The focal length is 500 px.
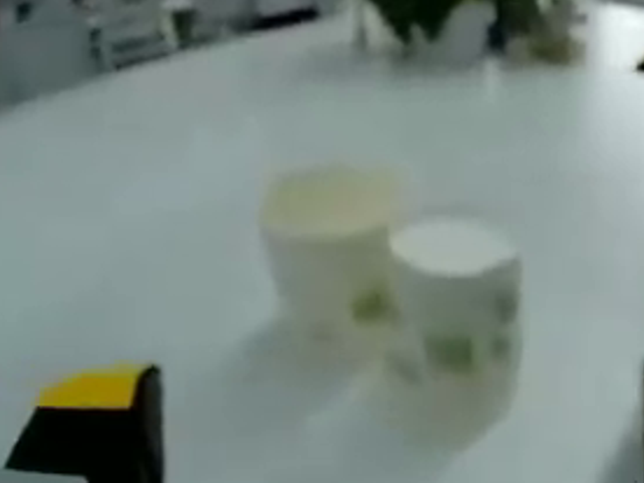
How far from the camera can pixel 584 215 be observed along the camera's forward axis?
33.4 cm

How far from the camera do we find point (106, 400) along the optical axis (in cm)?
9.5

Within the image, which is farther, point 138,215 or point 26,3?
point 26,3

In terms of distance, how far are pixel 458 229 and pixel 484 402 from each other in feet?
0.25

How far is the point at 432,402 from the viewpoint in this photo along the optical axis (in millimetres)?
203

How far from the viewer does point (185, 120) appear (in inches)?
24.26

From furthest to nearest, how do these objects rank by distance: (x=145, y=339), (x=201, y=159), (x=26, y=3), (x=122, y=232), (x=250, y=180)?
(x=26, y=3)
(x=201, y=159)
(x=250, y=180)
(x=122, y=232)
(x=145, y=339)

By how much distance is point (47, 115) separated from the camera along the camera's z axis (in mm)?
736

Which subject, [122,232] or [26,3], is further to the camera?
[26,3]

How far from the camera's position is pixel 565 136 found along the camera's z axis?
465mm

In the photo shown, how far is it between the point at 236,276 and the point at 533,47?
669mm

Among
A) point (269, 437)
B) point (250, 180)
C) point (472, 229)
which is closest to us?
point (472, 229)

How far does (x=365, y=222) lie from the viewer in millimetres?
205

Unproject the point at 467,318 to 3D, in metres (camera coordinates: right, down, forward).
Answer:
(0.051, 0.029, 0.172)

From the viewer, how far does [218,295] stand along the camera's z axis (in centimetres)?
30.6

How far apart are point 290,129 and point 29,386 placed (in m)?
0.40

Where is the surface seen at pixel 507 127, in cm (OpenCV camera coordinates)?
(20.0, -12.1, 49.9)

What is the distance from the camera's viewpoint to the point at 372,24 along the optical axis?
83.8 centimetres

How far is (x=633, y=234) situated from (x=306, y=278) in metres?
0.24

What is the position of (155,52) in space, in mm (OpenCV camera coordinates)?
(-998, -1050, 2627)

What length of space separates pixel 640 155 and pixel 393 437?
383mm

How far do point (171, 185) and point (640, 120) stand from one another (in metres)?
0.52

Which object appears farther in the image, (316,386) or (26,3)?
(26,3)
